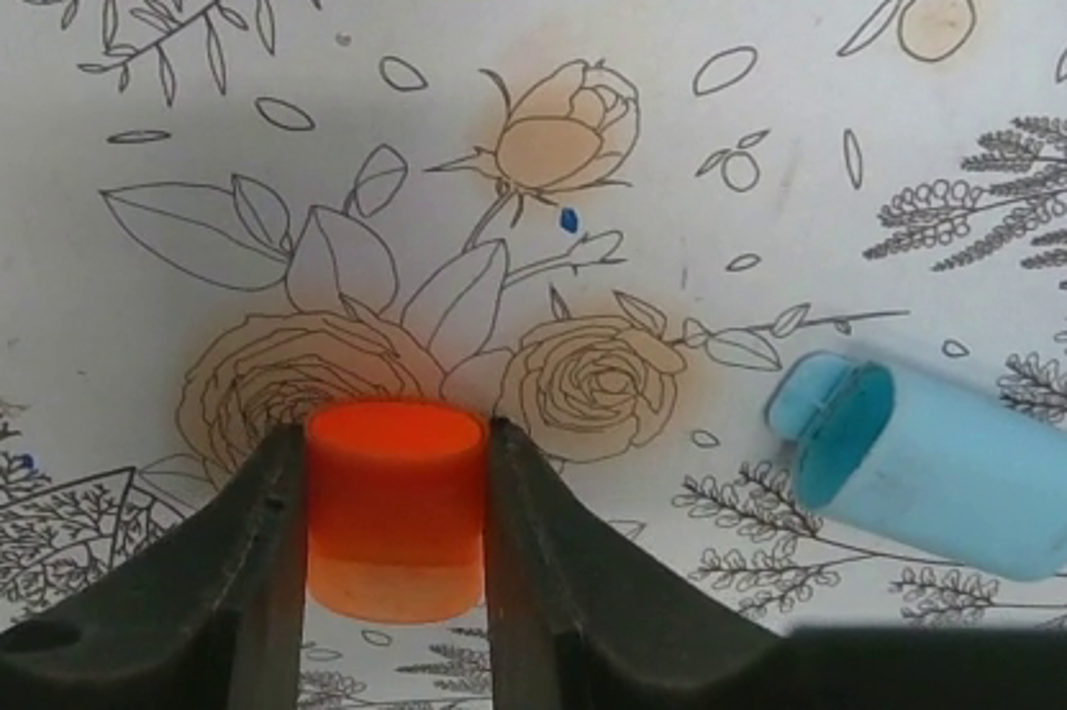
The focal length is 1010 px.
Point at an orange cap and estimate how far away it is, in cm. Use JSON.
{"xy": [393, 478], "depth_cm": 13.8}
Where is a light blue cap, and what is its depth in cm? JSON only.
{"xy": [945, 478], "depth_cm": 13.2}
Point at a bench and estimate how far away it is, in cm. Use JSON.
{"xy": [26, 234], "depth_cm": 13.4}
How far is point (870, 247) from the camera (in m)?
0.14
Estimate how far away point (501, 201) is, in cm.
13.2
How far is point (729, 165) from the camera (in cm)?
13.0
